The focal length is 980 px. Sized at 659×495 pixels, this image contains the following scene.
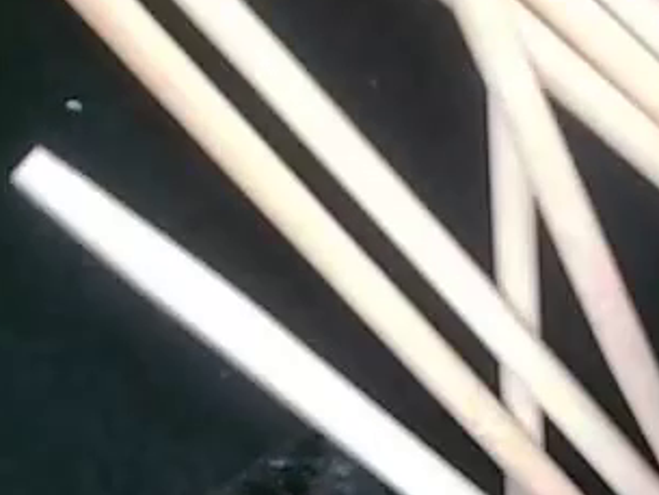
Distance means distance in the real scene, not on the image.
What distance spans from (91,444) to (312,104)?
54 mm

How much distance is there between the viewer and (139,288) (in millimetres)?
127

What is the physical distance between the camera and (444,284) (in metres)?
0.124

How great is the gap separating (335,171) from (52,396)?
4.7cm

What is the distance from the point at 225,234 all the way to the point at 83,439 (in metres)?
0.033

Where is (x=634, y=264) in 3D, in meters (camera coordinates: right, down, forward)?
(0.042, 0.002, 0.131)

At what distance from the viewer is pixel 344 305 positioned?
13.0 cm

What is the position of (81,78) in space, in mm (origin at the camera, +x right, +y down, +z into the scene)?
(-28, -20, 119)

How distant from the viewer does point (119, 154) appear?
0.400 ft

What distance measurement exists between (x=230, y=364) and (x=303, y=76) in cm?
3.9

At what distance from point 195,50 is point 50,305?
1.44 inches

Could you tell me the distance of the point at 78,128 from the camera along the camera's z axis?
121 millimetres

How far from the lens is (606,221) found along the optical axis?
0.129 metres

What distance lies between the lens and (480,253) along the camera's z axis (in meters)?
0.129

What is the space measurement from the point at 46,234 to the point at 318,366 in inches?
1.43

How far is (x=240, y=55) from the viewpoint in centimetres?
11.6

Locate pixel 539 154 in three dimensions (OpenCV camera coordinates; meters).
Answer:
(0.025, -0.011, 0.117)

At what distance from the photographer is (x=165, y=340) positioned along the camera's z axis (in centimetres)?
13.0
